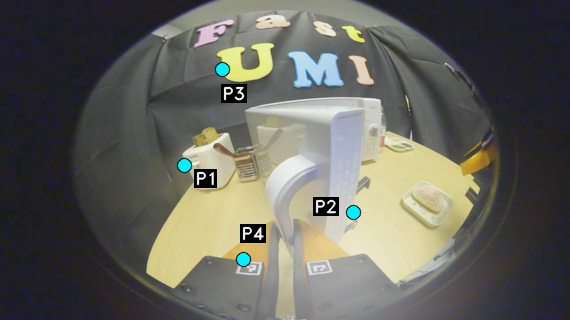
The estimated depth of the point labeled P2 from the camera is 286 millimetres.
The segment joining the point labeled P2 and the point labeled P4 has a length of 291 millimetres.
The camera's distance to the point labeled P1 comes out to 715 millimetres.
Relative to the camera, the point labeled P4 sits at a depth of 72 millimetres.
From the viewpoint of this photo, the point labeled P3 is 590 millimetres away.
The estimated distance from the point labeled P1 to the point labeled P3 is 697 millimetres.
